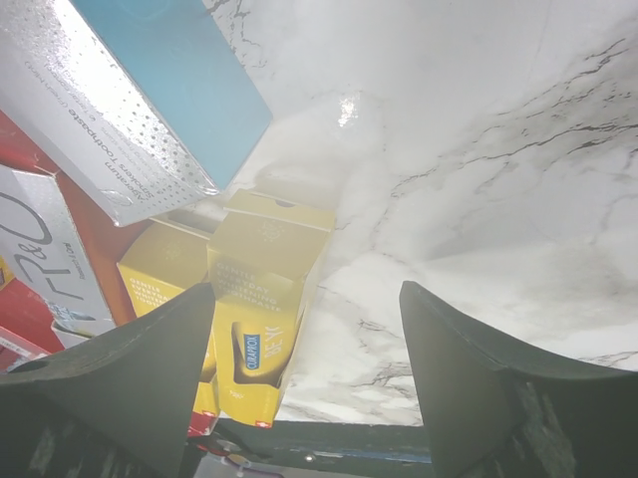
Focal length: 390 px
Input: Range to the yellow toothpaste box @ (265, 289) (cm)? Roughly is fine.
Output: 14 centimetres
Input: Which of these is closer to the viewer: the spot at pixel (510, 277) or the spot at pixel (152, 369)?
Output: the spot at pixel (152, 369)
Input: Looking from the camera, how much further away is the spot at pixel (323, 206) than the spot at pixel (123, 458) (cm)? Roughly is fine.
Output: 7 centimetres
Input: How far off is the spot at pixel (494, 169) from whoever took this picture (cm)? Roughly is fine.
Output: 12 centimetres
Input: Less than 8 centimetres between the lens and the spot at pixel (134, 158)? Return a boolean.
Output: false
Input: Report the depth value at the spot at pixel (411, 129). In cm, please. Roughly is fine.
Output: 12 centimetres
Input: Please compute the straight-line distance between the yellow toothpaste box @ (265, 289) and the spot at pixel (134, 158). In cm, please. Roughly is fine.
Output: 6 centimetres
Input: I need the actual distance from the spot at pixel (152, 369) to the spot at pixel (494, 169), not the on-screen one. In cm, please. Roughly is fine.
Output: 11 centimetres
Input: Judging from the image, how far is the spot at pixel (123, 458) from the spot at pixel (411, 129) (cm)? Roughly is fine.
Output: 11 centimetres
